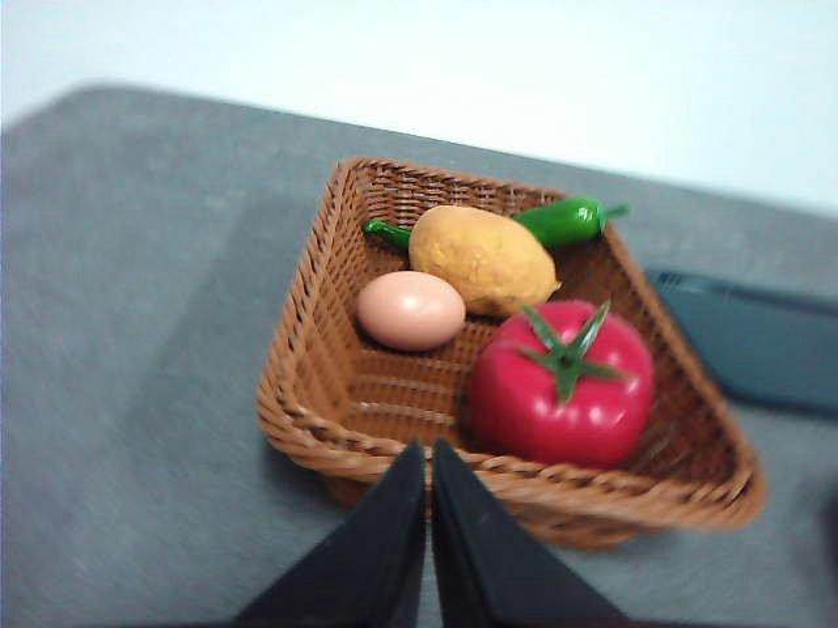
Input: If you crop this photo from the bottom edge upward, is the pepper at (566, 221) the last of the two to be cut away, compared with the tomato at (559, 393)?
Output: Yes.
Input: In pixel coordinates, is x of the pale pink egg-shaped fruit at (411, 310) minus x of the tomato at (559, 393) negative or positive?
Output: Negative.
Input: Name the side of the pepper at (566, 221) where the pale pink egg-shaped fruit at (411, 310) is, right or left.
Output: Left.
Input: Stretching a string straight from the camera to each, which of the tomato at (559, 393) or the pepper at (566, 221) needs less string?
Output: The tomato.
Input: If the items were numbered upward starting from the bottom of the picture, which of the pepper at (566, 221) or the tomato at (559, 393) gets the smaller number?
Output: The tomato.
